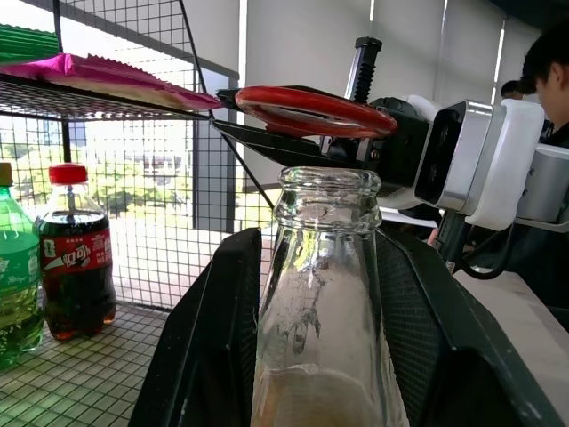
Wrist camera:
As seen in the photo, which lies farther from the camera: the spot at pixel (400, 385) or the dark cola bottle @ (79, 253)?
(A) the dark cola bottle @ (79, 253) (B) the spot at pixel (400, 385)
A
What's the distance to the spot at pixel (133, 344) from the camera position?
(A) 16.1 centimetres (B) 8.2 centimetres (C) 31.8 centimetres
C
Give the 3D distance separating the dark cola bottle @ (79, 253) and the spot at pixel (400, 385).
(A) 15.6 centimetres (B) 8.2 centimetres (C) 29.8 centimetres (D) 4.3 centimetres
C
What is the depth value of the spot at pixel (358, 294)?
(A) 5.1 centimetres (B) 14.7 centimetres (C) 8.7 centimetres
C
What's farther from the viewpoint: the spot at pixel (344, 146) or the spot at pixel (480, 166)?
(A) the spot at pixel (480, 166) (B) the spot at pixel (344, 146)
B
